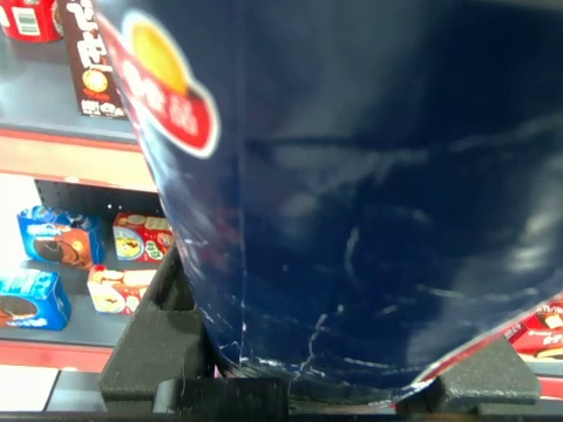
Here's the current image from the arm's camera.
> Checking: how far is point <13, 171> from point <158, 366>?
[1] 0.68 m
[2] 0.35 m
2
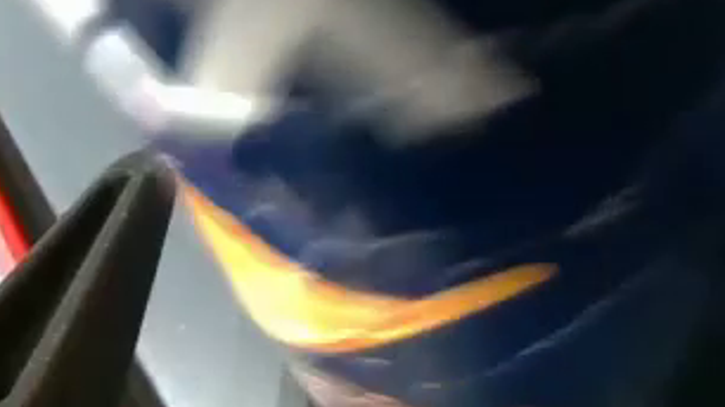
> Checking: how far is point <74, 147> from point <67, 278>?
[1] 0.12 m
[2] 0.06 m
1
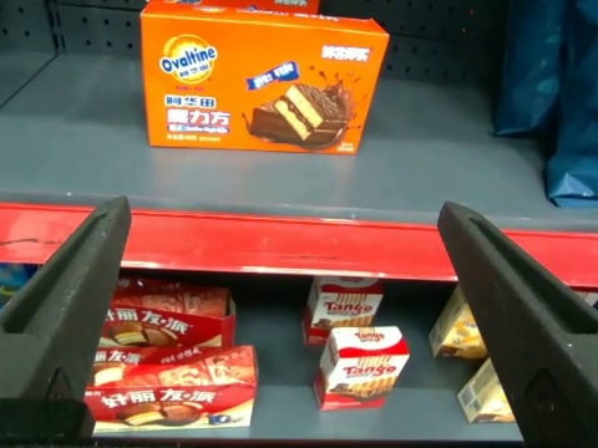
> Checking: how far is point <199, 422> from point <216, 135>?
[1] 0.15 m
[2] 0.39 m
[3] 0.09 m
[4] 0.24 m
2
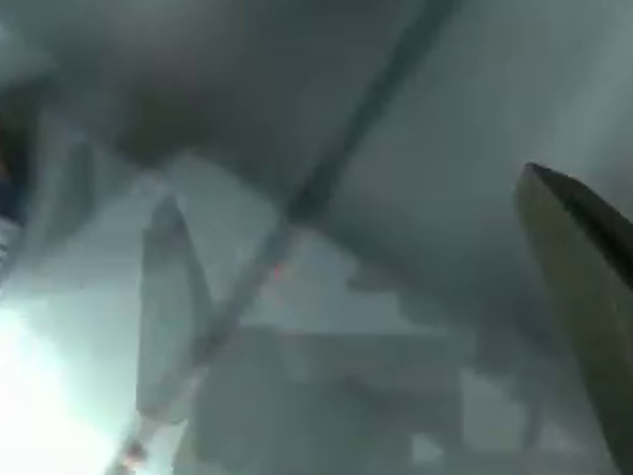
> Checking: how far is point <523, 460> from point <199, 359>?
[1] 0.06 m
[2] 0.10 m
2
